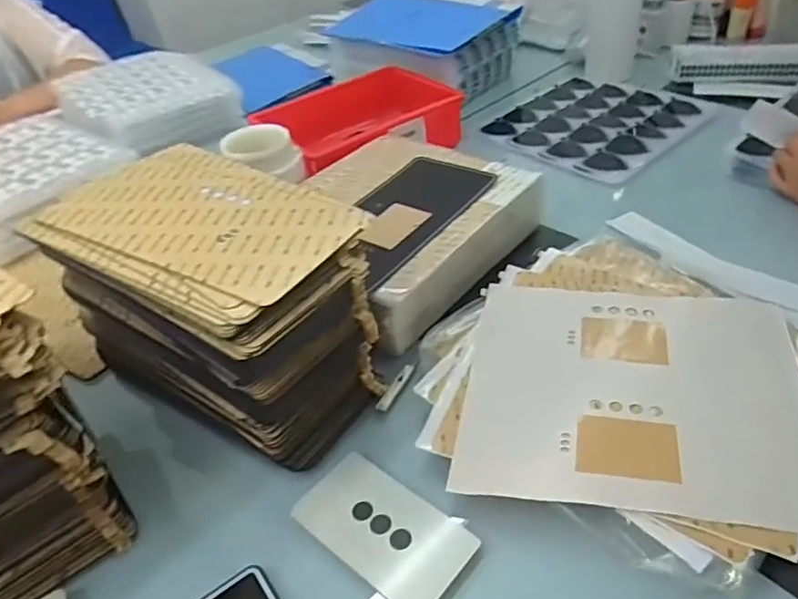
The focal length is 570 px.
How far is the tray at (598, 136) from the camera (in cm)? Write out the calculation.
Endpoints: (481, 130), (715, 108)
True size ≈ 40.3 cm
Apparent size = √((715 - 481)² + (130 - 108)²) = 235 px
Depth = focal length × true size / apparent size = 570 × 40.3 / 235 = 97.7 cm
